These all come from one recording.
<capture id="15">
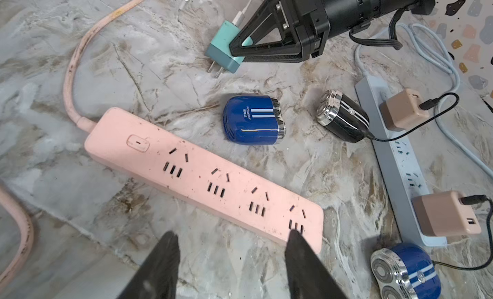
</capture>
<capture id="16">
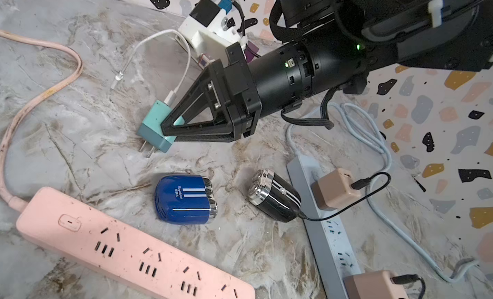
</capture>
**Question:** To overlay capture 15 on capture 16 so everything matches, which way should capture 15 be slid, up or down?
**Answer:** down

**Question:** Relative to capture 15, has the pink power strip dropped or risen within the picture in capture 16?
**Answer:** dropped

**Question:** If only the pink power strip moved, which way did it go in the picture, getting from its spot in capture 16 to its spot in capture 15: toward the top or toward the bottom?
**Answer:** toward the top

